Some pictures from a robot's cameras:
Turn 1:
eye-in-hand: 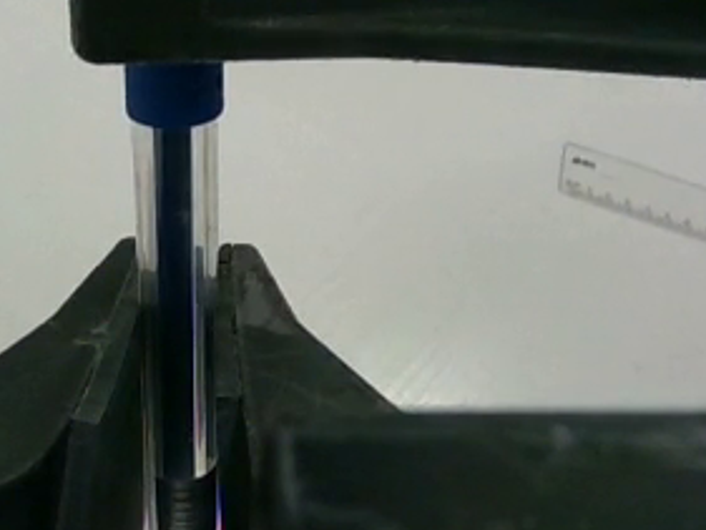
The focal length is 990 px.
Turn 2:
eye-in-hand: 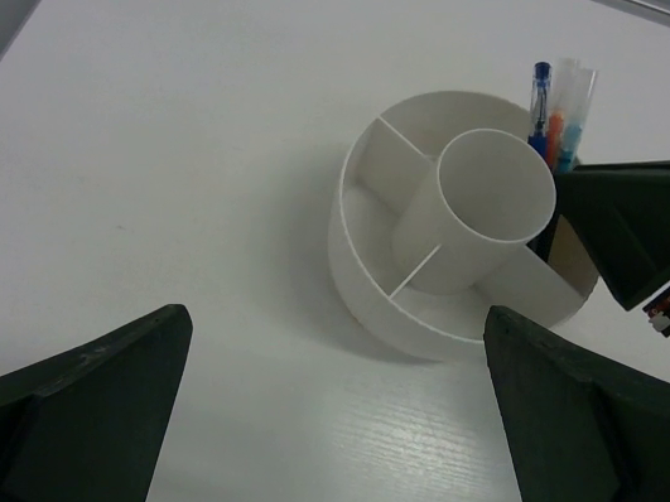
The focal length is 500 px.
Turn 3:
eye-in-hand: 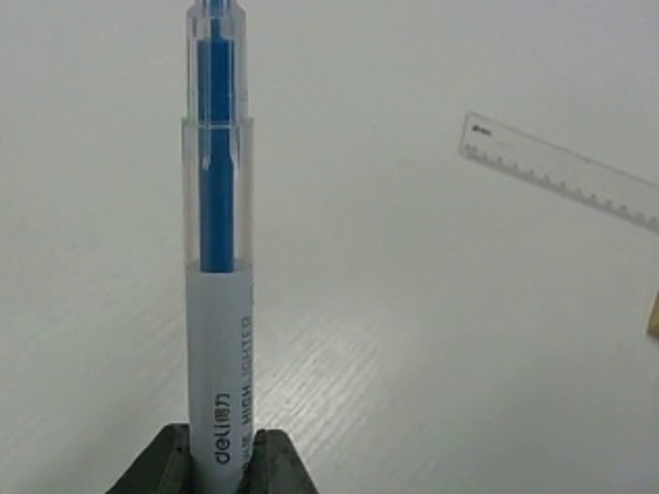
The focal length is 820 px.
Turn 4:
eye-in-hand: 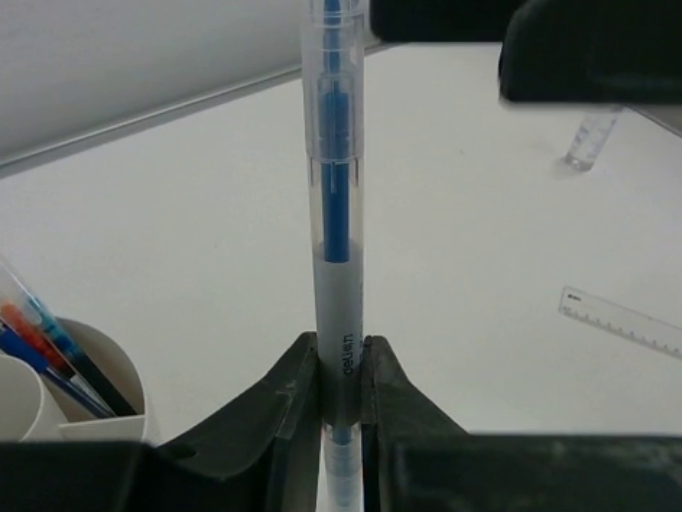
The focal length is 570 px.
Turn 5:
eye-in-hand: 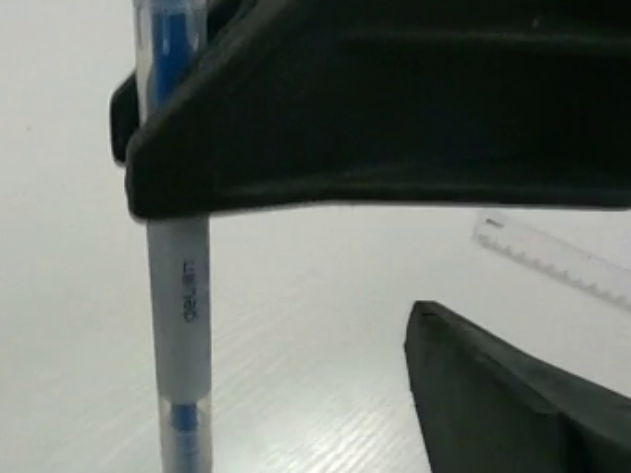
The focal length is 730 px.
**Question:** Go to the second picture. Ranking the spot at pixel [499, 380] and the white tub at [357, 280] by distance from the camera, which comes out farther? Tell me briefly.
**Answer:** The white tub at [357, 280].

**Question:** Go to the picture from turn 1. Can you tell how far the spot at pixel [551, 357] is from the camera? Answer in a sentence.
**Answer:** I'd estimate 43.8 cm.

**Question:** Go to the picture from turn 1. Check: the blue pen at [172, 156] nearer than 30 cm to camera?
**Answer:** yes

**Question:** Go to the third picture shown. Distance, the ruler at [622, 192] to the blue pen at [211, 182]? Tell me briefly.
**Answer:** Looks like 43.0 cm.

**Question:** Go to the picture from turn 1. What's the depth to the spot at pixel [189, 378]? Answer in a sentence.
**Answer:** It's about 11.9 cm away.

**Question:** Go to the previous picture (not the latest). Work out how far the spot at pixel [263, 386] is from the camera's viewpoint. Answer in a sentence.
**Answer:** It's about 10.5 cm away.

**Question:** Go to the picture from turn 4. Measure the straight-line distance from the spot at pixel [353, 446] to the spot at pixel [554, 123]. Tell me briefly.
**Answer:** Approximately 65.9 cm.

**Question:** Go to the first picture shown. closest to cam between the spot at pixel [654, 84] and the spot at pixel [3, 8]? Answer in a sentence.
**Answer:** The spot at pixel [3, 8] is the nearer one.

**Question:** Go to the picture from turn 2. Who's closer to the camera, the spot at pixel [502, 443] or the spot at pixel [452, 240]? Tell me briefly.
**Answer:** The spot at pixel [452, 240], I think.

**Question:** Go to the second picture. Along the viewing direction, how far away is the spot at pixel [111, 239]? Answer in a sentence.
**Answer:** That's 32.2 cm.

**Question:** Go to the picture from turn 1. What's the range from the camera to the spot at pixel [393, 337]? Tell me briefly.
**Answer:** Estimated at 42.4 cm.

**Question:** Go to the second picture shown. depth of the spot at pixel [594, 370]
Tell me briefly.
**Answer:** 8.9 cm from the camera.

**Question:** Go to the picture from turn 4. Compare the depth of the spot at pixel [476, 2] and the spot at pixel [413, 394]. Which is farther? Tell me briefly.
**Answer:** the spot at pixel [476, 2]

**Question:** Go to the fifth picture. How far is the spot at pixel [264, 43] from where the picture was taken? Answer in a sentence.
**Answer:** It's about 9.2 cm away.

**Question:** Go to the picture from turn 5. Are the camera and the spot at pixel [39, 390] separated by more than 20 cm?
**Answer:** yes

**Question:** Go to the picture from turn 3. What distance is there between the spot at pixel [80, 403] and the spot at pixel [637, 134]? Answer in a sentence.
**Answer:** My estimate is 38.1 cm.

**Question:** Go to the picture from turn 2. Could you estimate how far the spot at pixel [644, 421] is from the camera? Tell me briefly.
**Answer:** Maybe 6.5 cm.

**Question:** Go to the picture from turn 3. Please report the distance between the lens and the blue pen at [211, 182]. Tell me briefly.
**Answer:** Roughly 11.5 cm.

